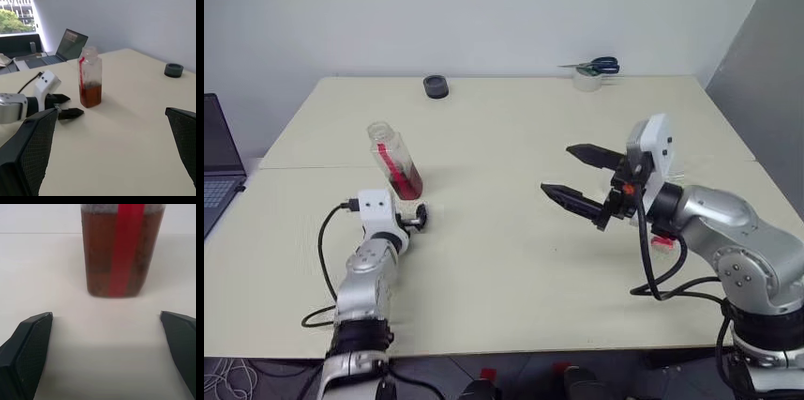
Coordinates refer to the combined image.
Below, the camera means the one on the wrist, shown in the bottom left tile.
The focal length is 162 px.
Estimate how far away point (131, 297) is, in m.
0.12
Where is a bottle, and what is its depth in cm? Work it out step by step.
Location: (122, 249)
Endpoints: (84, 250), (153, 250)
Size in the image = 153 - 84 = 69 px
Real size ~ 4.0 cm
Distance = focal length * real size / size in the image = 162 * 4.0 / 69 = 9.4 cm
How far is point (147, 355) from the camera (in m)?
0.09
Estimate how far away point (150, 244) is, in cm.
8.8
